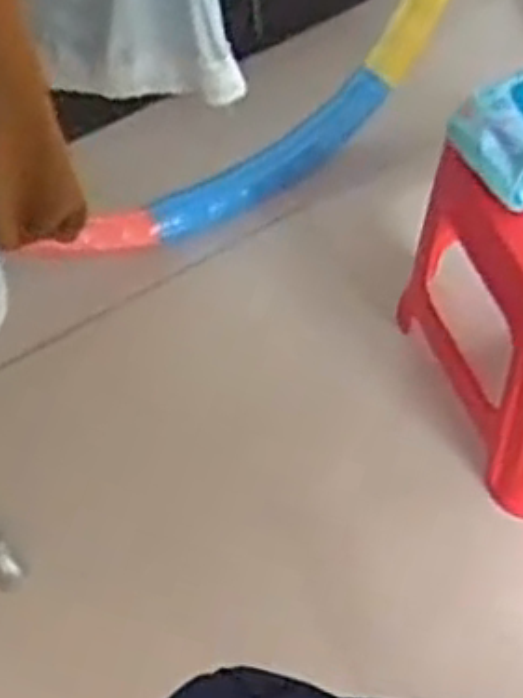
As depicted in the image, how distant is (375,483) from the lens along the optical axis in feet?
4.34

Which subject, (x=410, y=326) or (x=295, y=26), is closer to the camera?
(x=410, y=326)

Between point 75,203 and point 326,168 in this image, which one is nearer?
point 75,203

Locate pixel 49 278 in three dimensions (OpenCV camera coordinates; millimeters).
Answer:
(-217, -69, 1221)

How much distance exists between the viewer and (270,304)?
1279mm

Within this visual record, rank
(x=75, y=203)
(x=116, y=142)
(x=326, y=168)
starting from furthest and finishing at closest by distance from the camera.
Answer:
(x=116, y=142)
(x=326, y=168)
(x=75, y=203)

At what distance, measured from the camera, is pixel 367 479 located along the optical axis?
132.2 centimetres

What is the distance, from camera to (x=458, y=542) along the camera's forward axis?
1314 mm

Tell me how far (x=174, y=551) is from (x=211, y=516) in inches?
2.51

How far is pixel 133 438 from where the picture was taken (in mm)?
1326

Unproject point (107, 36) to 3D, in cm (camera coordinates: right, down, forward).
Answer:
(-11.0, -22.4, 88.2)

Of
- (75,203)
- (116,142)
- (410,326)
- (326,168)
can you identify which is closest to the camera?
(75,203)

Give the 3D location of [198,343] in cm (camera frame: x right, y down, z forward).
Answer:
(-6.9, -0.4, 128.1)

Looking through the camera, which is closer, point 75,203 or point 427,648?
point 75,203

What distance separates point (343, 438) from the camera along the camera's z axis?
4.290 ft

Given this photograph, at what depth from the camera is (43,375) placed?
1.27 m

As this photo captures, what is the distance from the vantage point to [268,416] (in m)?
1.32

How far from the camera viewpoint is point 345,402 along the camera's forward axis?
128.4 centimetres

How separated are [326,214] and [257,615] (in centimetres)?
48.8

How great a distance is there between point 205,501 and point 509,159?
24.22 inches

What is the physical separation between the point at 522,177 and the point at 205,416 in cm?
53.6

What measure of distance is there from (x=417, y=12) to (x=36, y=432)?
24.32 inches

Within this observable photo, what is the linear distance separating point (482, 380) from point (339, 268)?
295mm
